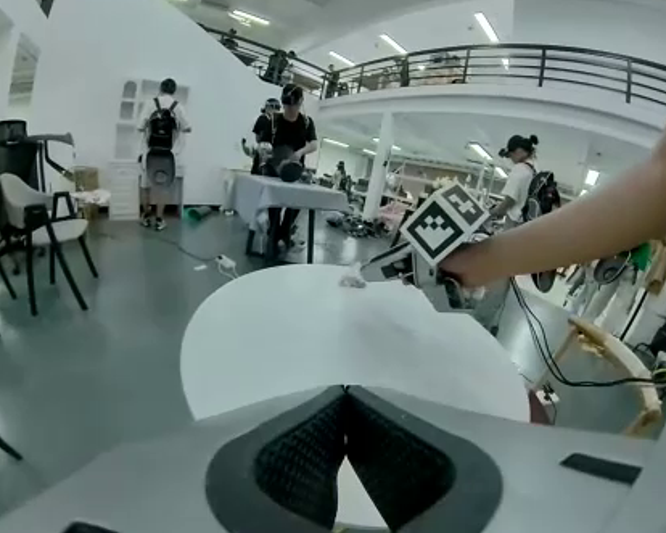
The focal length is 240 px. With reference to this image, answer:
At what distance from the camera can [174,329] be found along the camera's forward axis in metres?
1.21

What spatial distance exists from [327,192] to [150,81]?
326.6 centimetres

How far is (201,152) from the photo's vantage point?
3.41 meters

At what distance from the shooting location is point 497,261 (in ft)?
0.84

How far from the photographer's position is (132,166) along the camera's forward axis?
101.29 inches

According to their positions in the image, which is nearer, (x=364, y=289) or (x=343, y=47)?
(x=364, y=289)

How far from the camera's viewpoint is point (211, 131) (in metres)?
3.38

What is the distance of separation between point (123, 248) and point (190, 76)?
9.158 ft

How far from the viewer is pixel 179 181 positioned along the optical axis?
3151 mm

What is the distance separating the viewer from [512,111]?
9.295 feet

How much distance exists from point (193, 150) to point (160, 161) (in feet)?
3.77

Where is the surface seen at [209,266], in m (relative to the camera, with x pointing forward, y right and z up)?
(1.992, -1.065, 0.000)

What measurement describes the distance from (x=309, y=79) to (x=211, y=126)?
3.90 m

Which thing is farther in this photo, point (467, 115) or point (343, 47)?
point (343, 47)

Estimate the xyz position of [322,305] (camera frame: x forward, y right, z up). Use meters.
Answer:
(0.425, -0.019, -0.068)

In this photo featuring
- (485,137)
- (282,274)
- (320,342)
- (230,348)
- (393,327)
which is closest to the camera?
(230,348)

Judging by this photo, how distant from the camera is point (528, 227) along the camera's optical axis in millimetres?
229

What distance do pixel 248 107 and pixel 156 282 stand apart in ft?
11.57

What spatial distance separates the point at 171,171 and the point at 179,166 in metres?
0.69

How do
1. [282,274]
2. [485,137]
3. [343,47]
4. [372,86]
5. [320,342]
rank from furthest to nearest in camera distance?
[343,47] > [372,86] > [485,137] > [282,274] > [320,342]

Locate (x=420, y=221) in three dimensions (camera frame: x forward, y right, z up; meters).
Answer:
(0.280, 0.105, 0.055)

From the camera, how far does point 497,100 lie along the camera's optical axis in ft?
9.64

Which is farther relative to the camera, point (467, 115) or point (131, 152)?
point (467, 115)
